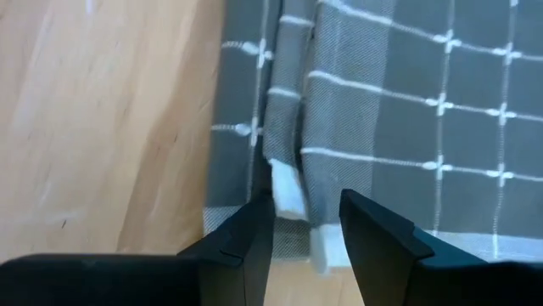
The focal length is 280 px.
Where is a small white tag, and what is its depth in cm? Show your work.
Pixel: (288, 189)
Edge pixels: (281, 161), (292, 219)
Apparent size = √((292 - 281)² + (219 - 161)²) = 59 px
Actual size ≈ 2.4 cm
Distance = focal length · actual size / apparent size = 280 · 2.4 / 59 = 11.4 cm
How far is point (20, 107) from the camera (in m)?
0.095
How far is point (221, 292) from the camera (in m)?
0.046
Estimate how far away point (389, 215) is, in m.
0.080
